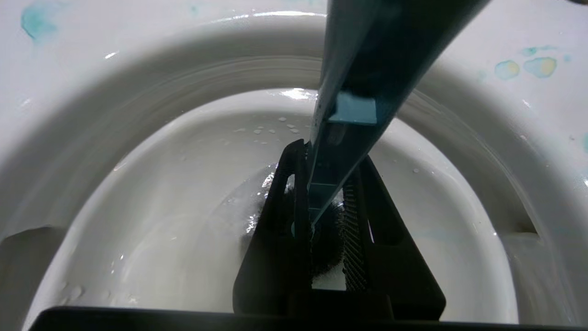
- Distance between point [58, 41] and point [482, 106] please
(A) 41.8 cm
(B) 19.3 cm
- B
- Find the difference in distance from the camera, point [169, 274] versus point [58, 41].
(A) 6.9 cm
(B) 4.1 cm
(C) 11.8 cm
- C
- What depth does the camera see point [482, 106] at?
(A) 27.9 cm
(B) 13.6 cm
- B
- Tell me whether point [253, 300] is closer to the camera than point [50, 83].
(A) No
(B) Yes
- B
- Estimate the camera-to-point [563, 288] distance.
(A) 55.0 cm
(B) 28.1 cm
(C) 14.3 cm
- C
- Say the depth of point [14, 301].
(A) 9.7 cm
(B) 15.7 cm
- B
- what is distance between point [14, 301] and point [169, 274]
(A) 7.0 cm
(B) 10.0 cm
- B
